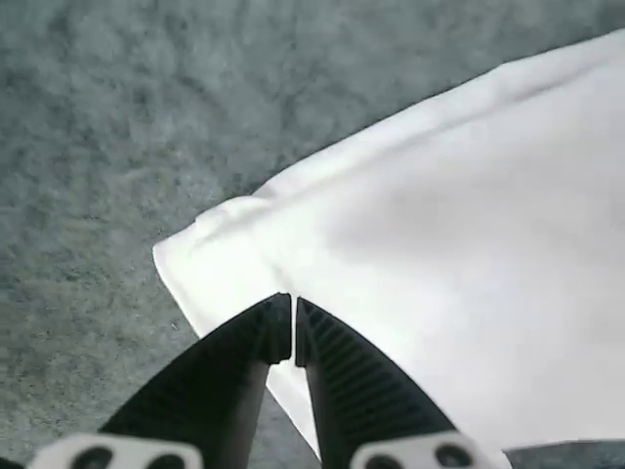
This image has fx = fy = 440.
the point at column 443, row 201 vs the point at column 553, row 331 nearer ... the point at column 443, row 201
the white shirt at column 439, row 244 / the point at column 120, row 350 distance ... 15.2 cm
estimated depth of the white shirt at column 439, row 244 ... 16.3 cm
